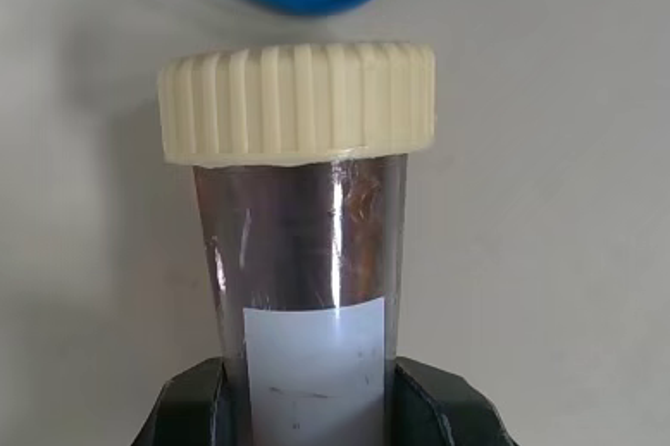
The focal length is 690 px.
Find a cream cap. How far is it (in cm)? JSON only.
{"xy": [322, 102], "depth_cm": 7.2}
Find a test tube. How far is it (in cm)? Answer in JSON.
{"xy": [297, 136], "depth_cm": 7.3}
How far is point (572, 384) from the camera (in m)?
0.119
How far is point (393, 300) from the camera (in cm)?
8.8
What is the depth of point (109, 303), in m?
0.108
